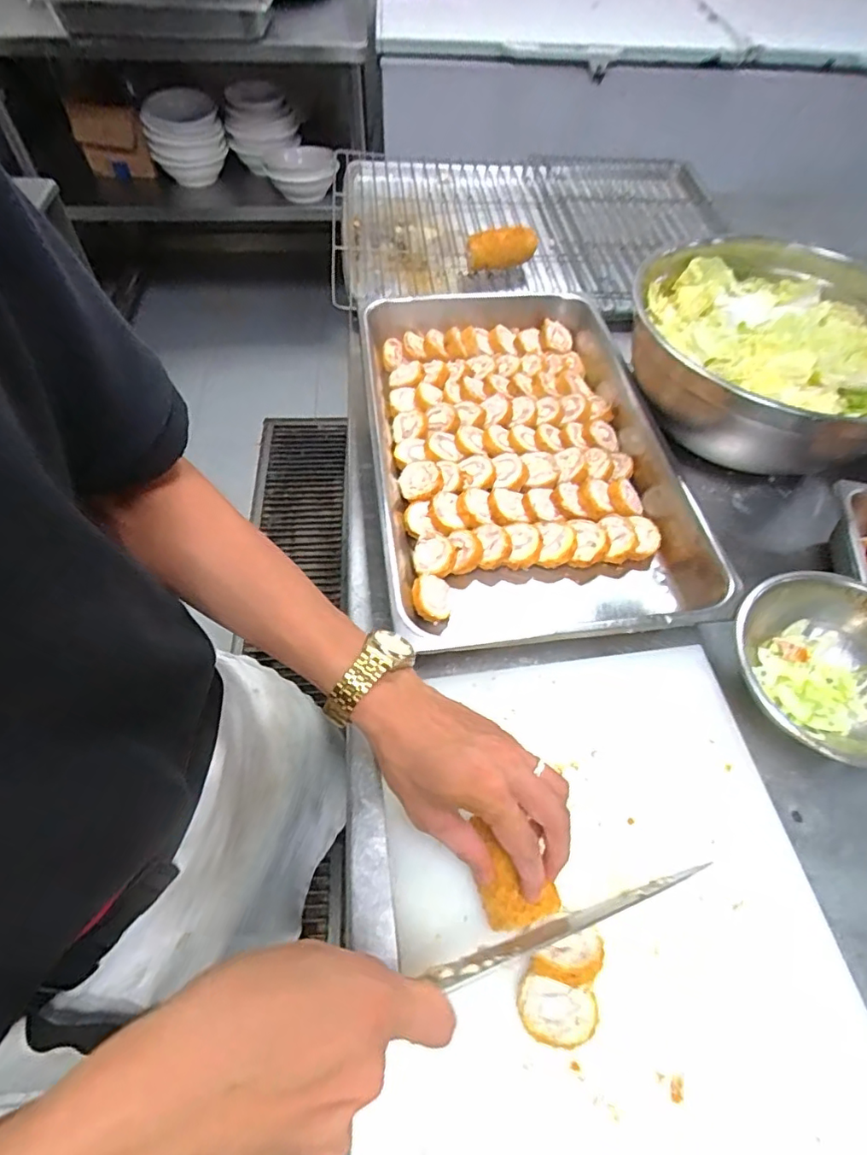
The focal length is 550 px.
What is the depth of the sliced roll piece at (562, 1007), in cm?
35.7
